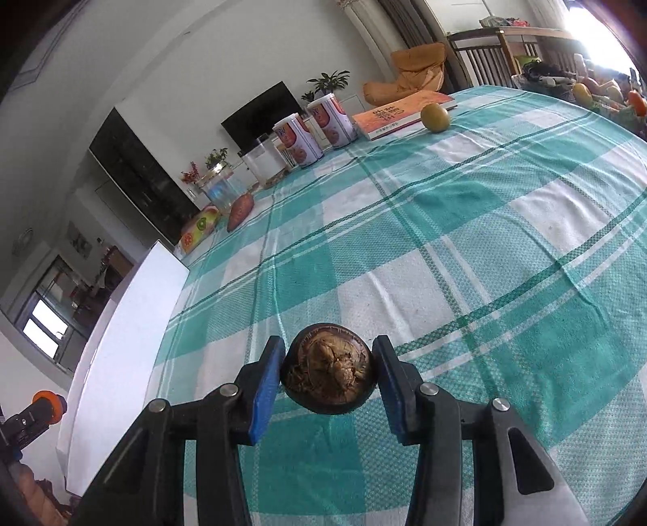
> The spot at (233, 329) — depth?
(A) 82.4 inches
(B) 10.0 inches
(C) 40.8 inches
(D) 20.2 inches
B
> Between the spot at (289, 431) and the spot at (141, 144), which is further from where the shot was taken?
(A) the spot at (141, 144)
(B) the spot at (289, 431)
A
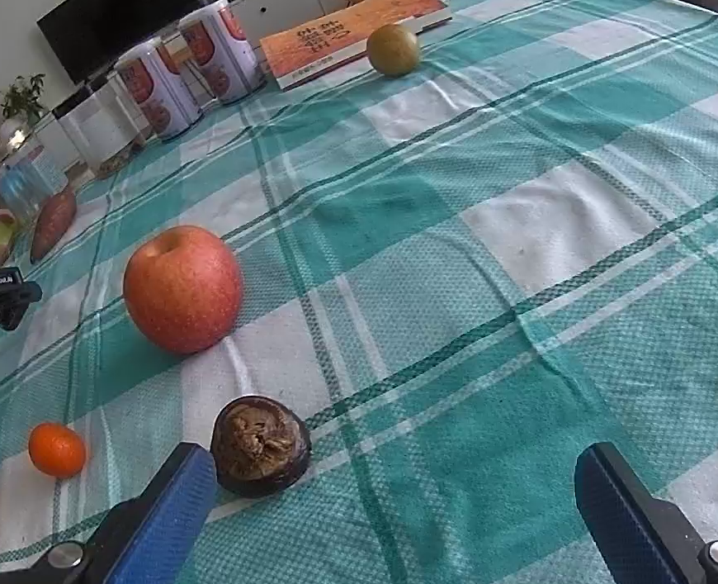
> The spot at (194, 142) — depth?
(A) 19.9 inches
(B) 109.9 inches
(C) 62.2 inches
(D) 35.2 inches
A
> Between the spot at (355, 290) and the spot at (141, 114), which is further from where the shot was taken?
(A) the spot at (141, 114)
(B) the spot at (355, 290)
A
